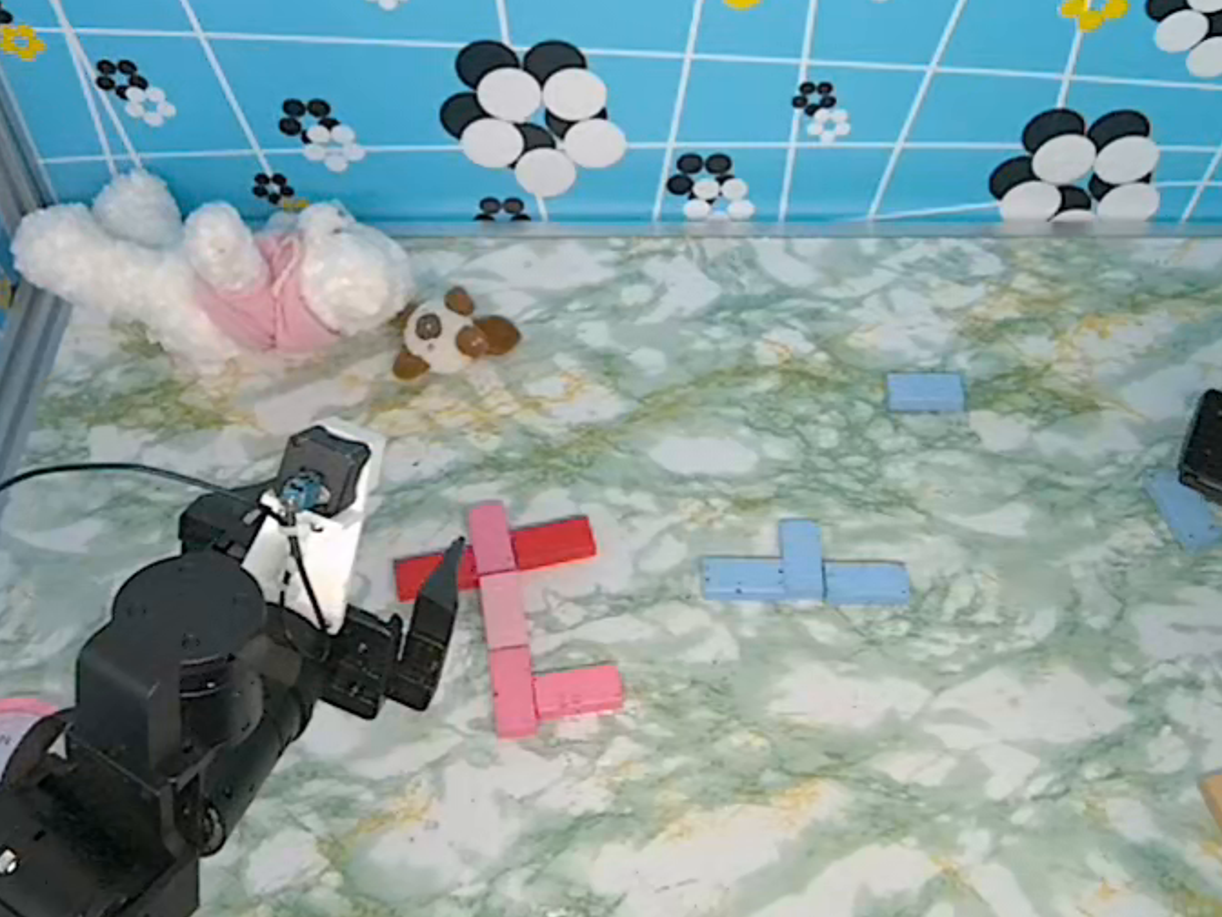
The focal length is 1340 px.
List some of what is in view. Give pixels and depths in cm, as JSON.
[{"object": "white pink plush toy", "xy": [144, 277], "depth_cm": 106.5}, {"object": "small brown white plush dog", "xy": [453, 330], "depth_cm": 111.1}]
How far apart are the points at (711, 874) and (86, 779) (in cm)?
47.3
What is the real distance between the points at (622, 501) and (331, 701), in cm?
42.7
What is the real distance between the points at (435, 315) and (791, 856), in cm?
50.9
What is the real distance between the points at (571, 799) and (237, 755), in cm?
39.1
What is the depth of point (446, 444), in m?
1.08
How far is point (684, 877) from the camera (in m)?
0.86
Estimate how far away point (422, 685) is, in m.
0.65
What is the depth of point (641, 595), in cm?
99.4
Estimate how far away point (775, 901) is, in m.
0.86
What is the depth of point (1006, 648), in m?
0.97
